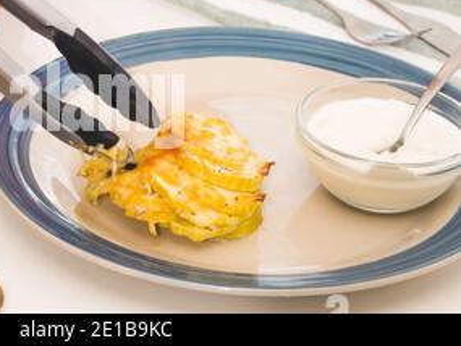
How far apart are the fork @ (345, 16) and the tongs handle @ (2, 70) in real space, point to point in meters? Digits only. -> 0.337
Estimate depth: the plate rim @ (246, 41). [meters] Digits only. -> 1.088
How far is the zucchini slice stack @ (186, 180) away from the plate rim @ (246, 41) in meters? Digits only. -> 0.187
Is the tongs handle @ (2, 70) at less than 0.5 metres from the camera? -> No.
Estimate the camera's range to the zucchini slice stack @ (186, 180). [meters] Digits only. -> 0.927
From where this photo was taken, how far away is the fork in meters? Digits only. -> 1.163
